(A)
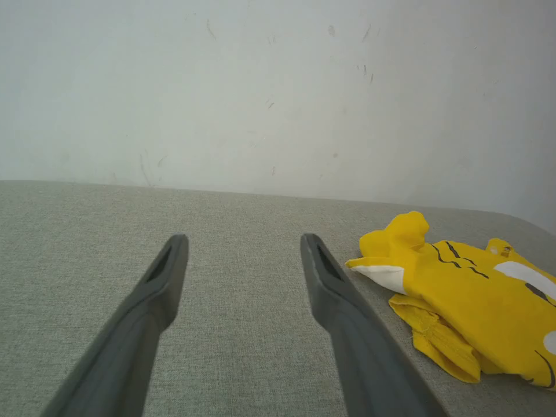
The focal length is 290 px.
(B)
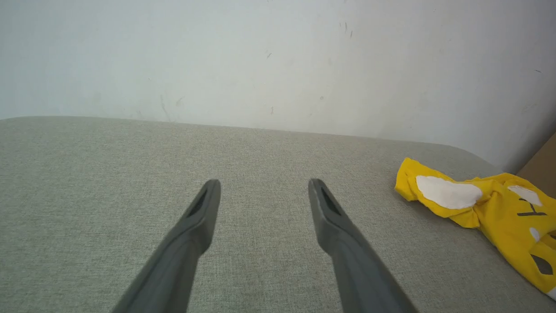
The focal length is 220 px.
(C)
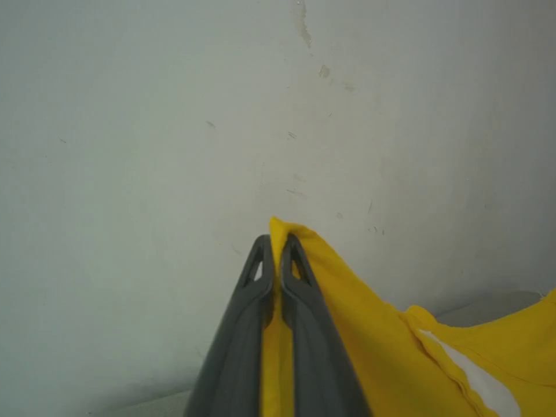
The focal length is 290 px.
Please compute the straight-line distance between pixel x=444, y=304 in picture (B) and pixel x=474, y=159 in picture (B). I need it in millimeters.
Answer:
471
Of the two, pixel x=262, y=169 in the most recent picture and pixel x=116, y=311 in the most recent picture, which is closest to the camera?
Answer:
pixel x=262, y=169 in the most recent picture
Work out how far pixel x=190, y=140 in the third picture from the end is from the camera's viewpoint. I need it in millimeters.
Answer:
540
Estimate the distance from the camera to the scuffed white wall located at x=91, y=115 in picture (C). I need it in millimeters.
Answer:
379
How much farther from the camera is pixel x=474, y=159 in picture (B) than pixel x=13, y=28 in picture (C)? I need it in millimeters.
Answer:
199
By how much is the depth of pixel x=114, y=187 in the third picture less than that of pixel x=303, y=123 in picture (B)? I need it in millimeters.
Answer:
197
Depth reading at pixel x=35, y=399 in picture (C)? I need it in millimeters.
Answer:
485
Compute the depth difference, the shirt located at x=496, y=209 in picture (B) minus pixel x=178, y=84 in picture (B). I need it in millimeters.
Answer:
-237
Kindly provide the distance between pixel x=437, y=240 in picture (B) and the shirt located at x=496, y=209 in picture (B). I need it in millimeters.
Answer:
91
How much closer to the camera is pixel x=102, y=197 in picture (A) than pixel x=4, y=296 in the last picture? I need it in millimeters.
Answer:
104
